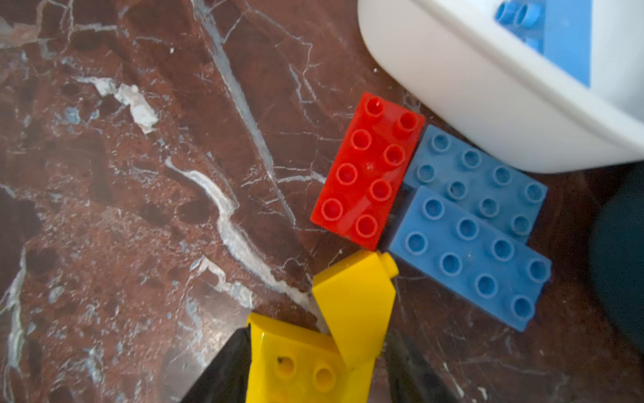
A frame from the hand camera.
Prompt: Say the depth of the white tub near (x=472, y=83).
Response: approximately 0.102 m

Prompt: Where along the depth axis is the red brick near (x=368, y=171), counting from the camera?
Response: approximately 0.118 m

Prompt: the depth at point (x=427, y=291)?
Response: approximately 0.132 m

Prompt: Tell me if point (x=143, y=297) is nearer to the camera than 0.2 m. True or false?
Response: true

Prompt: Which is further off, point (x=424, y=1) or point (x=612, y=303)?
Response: point (x=612, y=303)

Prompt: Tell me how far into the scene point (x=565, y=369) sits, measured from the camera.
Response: approximately 0.127 m

